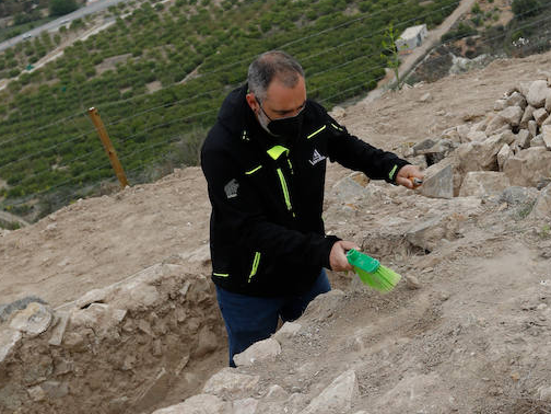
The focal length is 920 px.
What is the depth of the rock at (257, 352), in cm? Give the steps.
Opposite edges: (233, 363), (280, 346)
Physical span ≈ 28.1 cm
Span in the image = sqrt((280 - 233)^2 + (363 - 346)^2) = 50 px
Distance from the camera = focal length * physical span / span in the image = 920 * 28.1 / 50 = 517.0 cm
